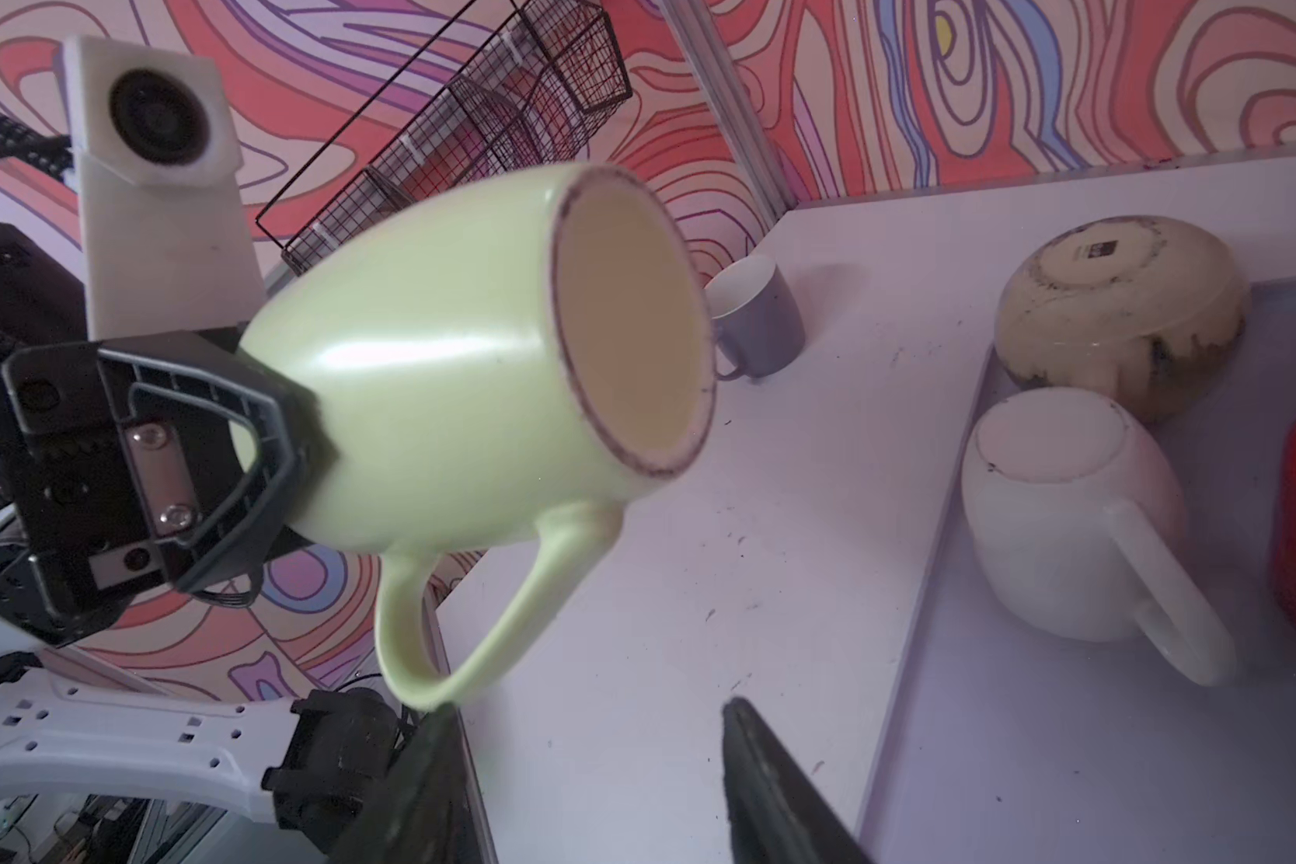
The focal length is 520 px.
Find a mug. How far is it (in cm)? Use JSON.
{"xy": [496, 339], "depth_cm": 8.2}
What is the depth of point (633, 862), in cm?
32.7
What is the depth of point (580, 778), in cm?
38.8
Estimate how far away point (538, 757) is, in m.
0.423
